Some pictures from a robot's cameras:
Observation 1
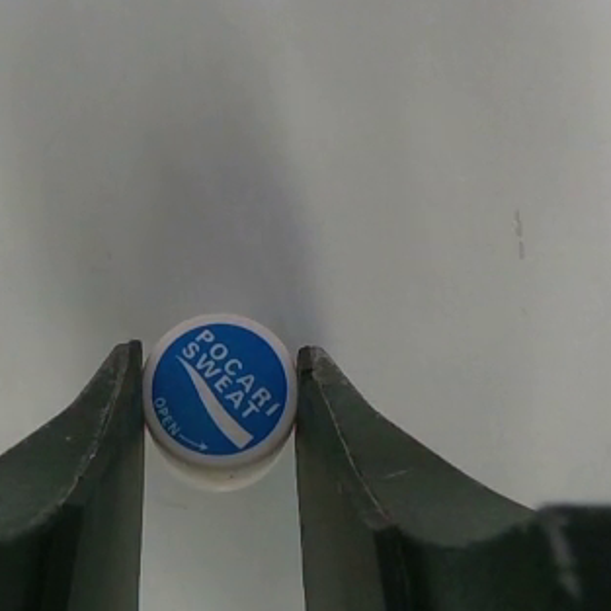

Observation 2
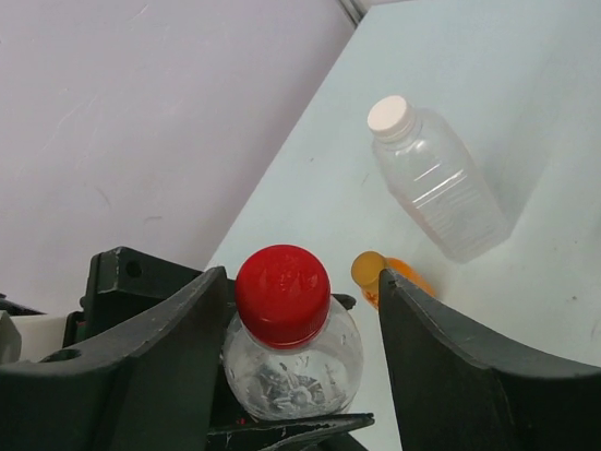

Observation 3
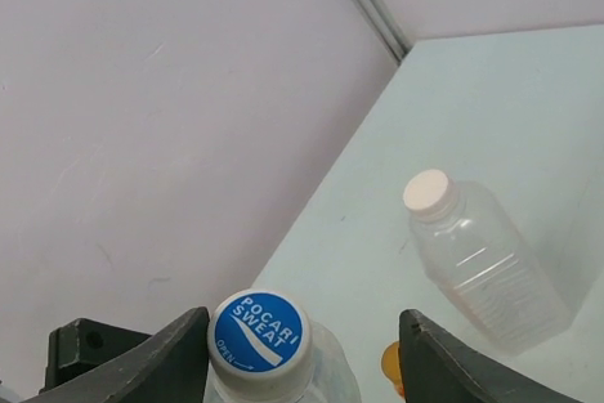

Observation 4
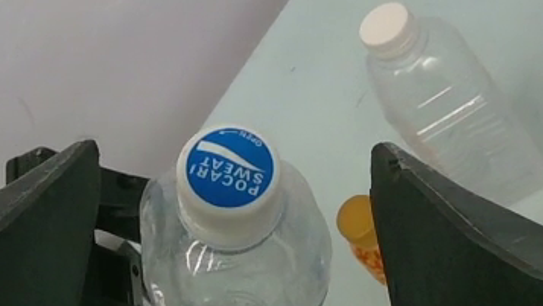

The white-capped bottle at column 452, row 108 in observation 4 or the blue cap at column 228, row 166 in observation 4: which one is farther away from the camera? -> The white-capped bottle is deeper.
